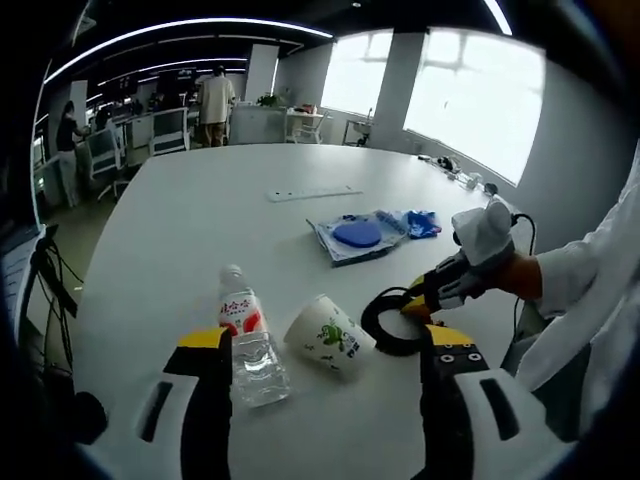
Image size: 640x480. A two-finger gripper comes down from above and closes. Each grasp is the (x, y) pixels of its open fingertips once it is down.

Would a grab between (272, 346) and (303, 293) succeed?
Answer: No

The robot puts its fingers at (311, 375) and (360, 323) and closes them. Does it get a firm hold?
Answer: Yes

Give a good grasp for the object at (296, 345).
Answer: [[320, 370], [347, 313]]

